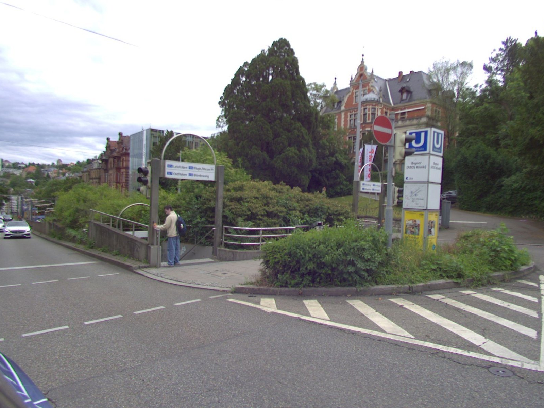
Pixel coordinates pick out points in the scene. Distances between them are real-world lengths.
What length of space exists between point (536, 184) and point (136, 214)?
31.0 m

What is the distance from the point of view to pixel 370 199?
129 feet

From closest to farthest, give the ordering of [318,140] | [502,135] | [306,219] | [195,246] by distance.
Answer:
[195,246], [306,219], [502,135], [318,140]

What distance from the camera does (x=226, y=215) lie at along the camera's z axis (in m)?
11.5

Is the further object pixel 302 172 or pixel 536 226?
pixel 302 172

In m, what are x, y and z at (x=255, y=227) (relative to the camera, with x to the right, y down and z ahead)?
(-0.55, 0.77, 11.64)

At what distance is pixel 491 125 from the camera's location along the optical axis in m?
38.9

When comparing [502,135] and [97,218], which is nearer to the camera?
[97,218]

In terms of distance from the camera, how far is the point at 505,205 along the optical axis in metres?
30.0

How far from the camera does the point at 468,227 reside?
40.1 feet

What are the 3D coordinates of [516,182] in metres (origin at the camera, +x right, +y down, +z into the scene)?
(21.01, -1.82, 28.59)

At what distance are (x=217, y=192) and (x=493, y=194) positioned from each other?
29495 millimetres

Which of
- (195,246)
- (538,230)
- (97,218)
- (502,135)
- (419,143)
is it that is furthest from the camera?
(419,143)

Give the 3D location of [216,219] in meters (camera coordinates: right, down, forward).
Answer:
(-1.98, 0.52, 12.18)

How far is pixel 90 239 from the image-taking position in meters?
15.7

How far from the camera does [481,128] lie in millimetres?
44746

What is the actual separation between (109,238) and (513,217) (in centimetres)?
3118

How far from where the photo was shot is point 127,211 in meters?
17.4

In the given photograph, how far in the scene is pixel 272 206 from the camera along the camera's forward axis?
479 inches

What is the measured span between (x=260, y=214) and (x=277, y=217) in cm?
76

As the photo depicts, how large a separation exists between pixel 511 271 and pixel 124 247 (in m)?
11.2

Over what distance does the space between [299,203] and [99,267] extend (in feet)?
24.8

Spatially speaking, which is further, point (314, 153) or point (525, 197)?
point (314, 153)
